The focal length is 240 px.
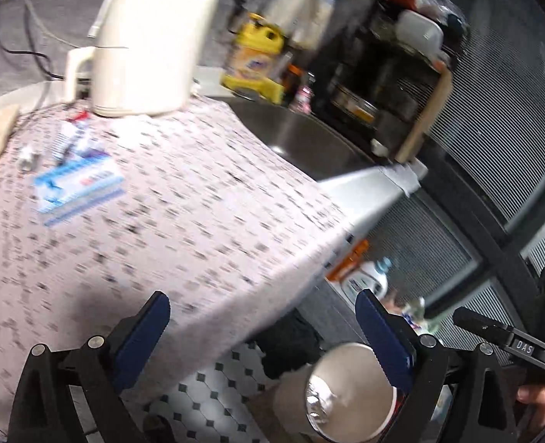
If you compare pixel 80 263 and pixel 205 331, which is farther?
pixel 205 331

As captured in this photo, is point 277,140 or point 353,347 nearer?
point 353,347

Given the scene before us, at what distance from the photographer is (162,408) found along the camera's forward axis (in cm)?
68.1

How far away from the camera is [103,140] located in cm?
27.8

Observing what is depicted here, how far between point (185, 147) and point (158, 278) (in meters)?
0.220

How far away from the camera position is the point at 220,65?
1.928 feet

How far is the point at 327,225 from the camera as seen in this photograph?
315 mm

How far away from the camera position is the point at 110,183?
206 millimetres

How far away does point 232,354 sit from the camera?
97.6cm

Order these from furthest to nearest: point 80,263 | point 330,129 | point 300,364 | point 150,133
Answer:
1. point 300,364
2. point 330,129
3. point 150,133
4. point 80,263

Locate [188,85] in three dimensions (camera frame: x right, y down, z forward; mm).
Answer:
(-150, -252, 368)

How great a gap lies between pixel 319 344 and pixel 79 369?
1.287m

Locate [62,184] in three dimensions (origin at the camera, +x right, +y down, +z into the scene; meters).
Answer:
(-0.218, -0.041, 0.175)

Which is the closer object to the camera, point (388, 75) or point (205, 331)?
point (205, 331)

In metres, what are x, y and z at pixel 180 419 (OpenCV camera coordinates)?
(-0.370, 0.824, 0.678)

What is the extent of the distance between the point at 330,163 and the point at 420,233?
18.36 inches

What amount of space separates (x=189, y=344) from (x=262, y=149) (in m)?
0.320

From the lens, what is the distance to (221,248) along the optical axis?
0.757 feet

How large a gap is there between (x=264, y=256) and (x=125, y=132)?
0.293 meters

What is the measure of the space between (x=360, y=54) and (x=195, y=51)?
23.74 inches

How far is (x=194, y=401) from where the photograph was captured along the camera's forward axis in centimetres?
76.2

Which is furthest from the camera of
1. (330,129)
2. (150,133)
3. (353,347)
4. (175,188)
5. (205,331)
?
(330,129)

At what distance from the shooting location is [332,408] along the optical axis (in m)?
0.515
